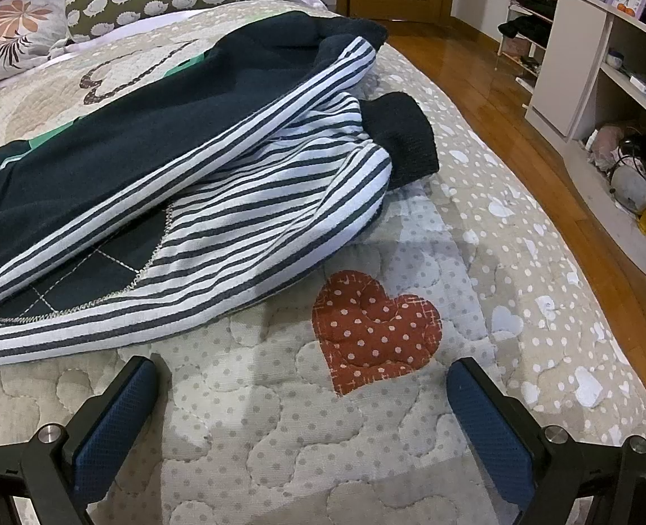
Q: Do you have the quilted bed in sight?
A: yes
Q: 65mm: is the point at x=110, y=235 farther than that from the camera?
A: yes
